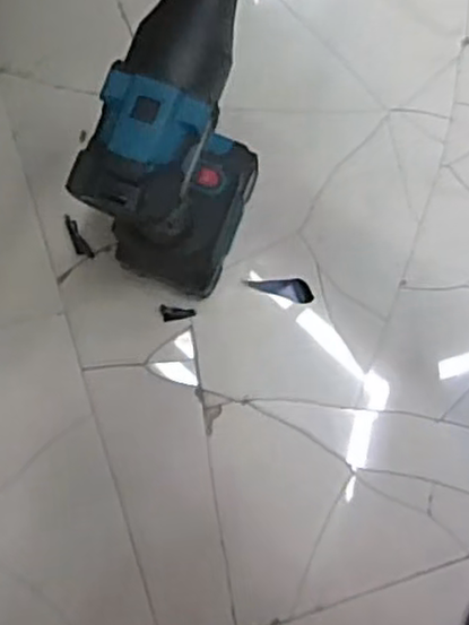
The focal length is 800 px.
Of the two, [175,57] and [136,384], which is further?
[136,384]

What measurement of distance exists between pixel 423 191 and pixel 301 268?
11.9 cm

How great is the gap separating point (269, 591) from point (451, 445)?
0.590ft

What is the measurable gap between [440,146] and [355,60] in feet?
0.341

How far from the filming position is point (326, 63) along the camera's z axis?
2.209ft

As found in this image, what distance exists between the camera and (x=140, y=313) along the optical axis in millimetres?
645

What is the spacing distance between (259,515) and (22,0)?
46.9cm

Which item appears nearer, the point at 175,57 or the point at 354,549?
the point at 175,57

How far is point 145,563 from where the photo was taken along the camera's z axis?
624mm

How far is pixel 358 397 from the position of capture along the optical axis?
2.080 ft

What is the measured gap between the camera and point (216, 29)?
1.401 ft

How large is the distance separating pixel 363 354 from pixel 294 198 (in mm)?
139

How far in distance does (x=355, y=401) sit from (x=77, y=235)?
0.261 meters

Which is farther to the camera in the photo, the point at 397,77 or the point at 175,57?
the point at 397,77

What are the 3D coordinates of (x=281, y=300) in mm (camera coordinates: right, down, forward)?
(38, -10, 636)

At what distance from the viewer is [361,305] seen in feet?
2.108

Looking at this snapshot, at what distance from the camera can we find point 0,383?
64.5 cm

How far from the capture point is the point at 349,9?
686 millimetres

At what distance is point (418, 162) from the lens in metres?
0.653

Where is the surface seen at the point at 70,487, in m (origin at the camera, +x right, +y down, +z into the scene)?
(-0.126, 0.135, 0.633)

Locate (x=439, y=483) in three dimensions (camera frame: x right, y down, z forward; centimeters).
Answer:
(16.1, 13.4, 62.7)
